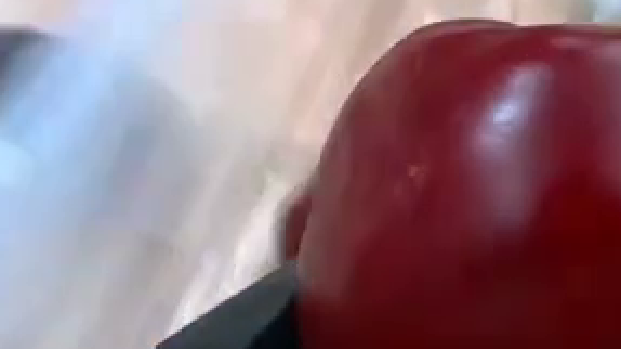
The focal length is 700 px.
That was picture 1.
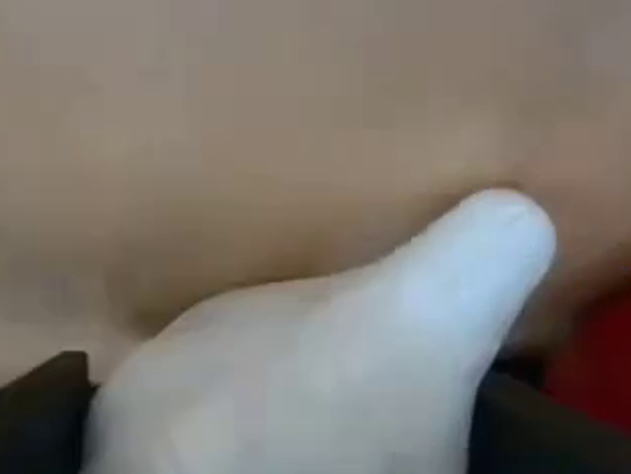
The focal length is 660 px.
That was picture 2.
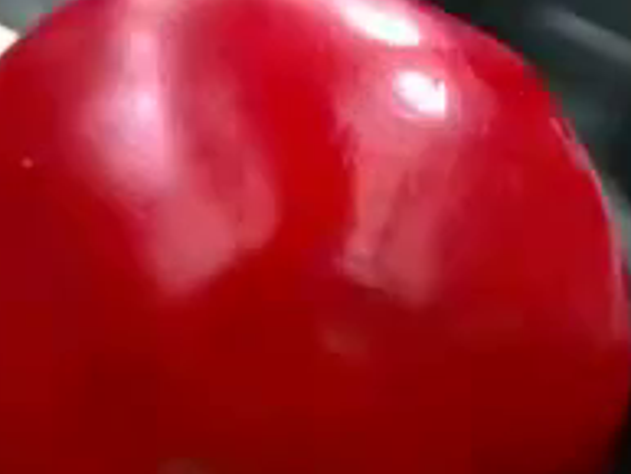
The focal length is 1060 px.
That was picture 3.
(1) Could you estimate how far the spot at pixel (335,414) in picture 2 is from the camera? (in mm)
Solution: 85
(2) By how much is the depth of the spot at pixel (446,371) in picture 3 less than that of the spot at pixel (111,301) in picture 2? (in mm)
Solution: 28
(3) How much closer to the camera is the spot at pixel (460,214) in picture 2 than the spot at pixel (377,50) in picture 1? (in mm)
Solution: 310
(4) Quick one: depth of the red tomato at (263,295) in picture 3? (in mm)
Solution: 77
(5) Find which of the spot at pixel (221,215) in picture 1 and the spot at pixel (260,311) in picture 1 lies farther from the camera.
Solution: spot at pixel (221,215) in picture 1
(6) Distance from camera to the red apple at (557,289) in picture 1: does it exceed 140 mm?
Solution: No
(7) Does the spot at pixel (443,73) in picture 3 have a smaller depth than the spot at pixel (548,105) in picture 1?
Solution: No
